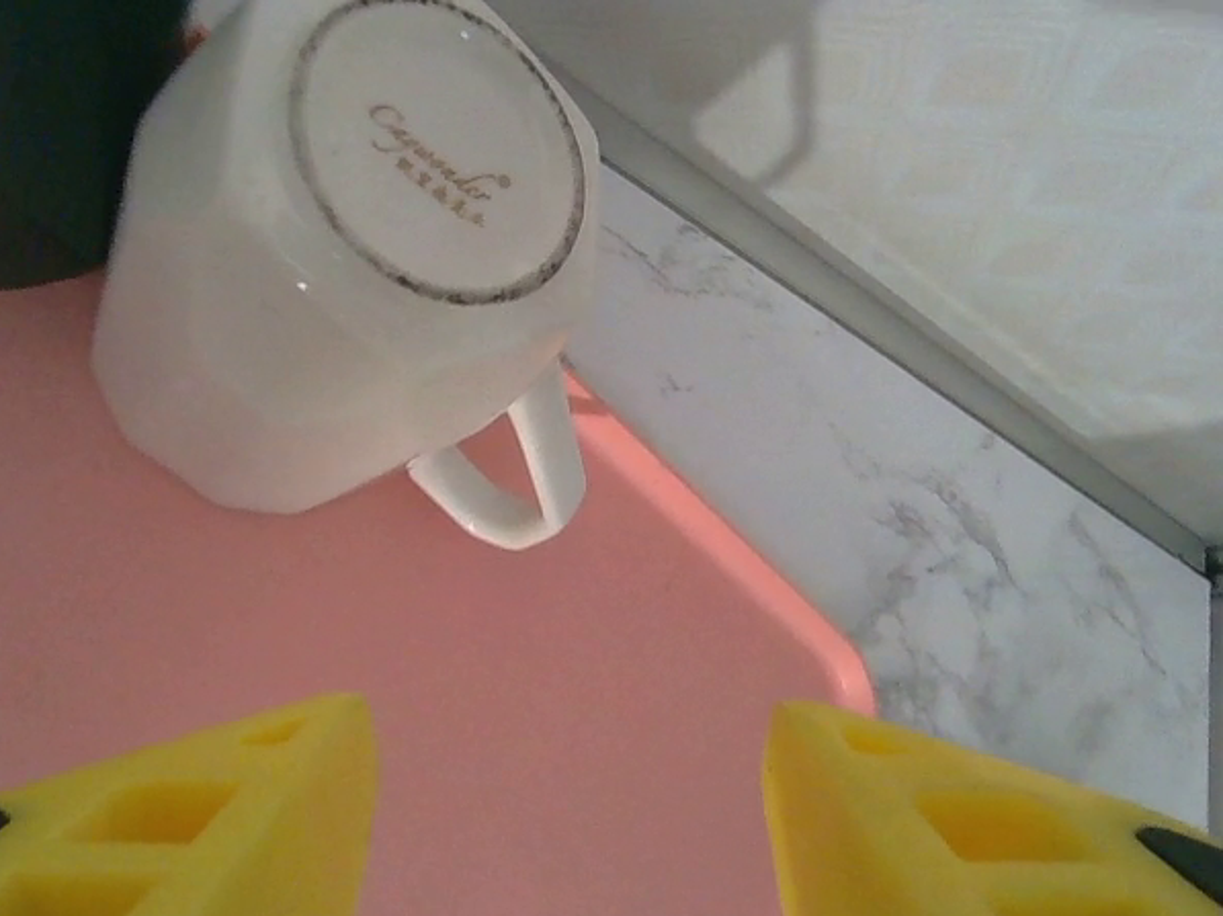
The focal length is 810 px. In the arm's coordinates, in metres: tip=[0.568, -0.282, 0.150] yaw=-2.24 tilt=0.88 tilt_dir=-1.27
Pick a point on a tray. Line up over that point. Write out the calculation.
Tray: at (220, 617)
Where the gripper would land: (282, 676)
Error right in the picture ≈ -0.016 m
Error up in the picture ≈ 0.014 m
Picture right, in the arm's axes = (cos(yaw), sin(yaw)) = (cos(-2.24), sin(-2.24)) = (-0.620, -0.784)
Picture up, in the arm's axes = (-sin(yaw), cos(yaw)) = (0.784, -0.620)
Move = error right × picture right + error up × picture up = -0.016 × (-0.620, -0.784) + 0.014 × (0.784, -0.620) = (0.021, 0.004) m
Goal = tip + move = (0.568, -0.282) + (0.021, 0.004) = (0.589, -0.278) m
Length of the move = √(0.021² + 0.004²) = 0.021 m
Lined up before the move (within 0.02 m)? 0.021 ≥ 0.02, so no
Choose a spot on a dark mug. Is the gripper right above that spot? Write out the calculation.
Dark mug: at (15, 144)
Where the gripper would land: (282, 676)
Error right in the picture ≈ -0.067 m
Error up in the picture ≈ 0.089 m
Picture right, in the arm's axes = (cos(yaw), sin(yaw)) = (cos(-2.24), sin(-2.24)) = (-0.620, -0.784)
Picture up, in the arm's axes = (-sin(yaw), cos(yaw)) = (0.784, -0.620)
Move = error right × picture right + error up × picture up = -0.067 × (-0.620, -0.784) + 0.089 × (0.784, -0.620) = (0.111, -0.003) m
Goal = tip + move = (0.568, -0.282) + (0.111, -0.003) = (0.679, -0.285) m
Length of the move = √(0.111² + (-0.003)²) = 0.111 m
Lined up (within 0.02 m)? 0.111 ≥ 0.02, so no
